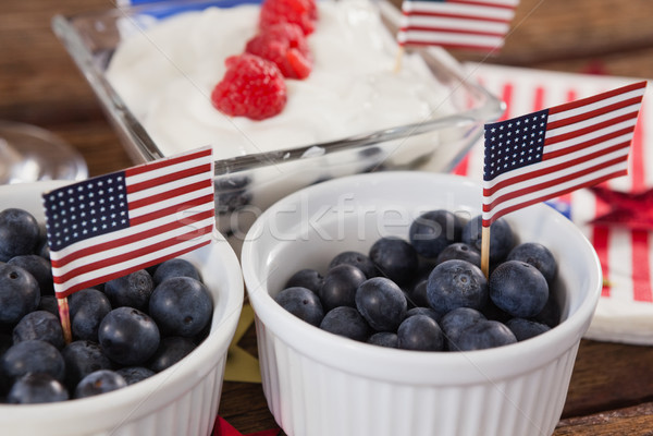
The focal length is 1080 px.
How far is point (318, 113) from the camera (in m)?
0.314
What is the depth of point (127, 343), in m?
0.230
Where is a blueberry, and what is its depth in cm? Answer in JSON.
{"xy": [181, 306], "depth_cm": 24.1}
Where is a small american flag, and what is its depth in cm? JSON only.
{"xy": [130, 219], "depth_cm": 24.0}
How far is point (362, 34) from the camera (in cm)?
36.4
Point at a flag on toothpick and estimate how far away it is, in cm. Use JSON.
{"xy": [557, 152], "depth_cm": 26.1}
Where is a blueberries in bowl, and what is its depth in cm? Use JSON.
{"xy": [432, 293], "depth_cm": 25.1}
